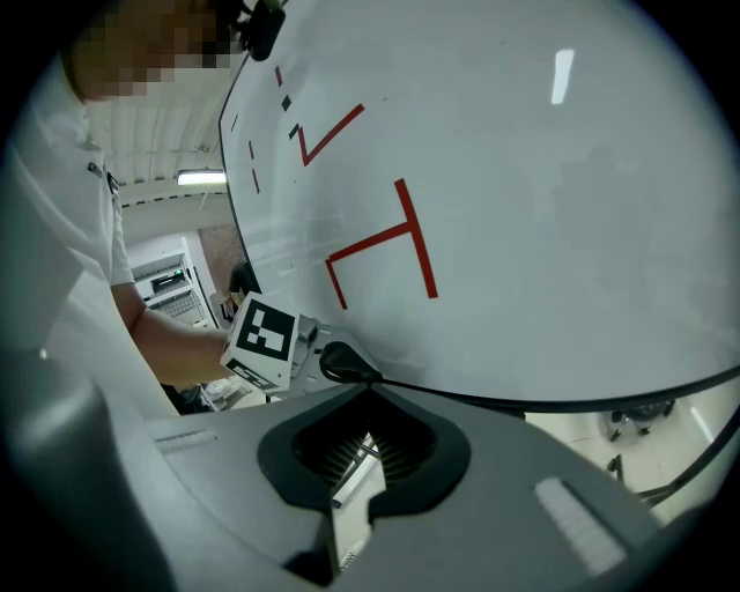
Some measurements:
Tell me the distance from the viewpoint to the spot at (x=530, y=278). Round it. About 12 centimeters
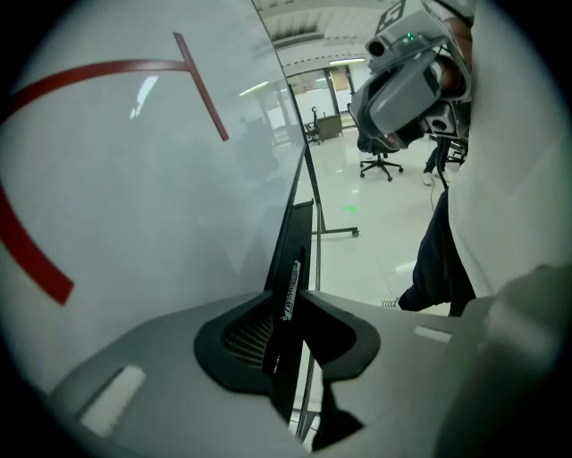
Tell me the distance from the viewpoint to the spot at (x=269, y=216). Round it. About 17 centimeters
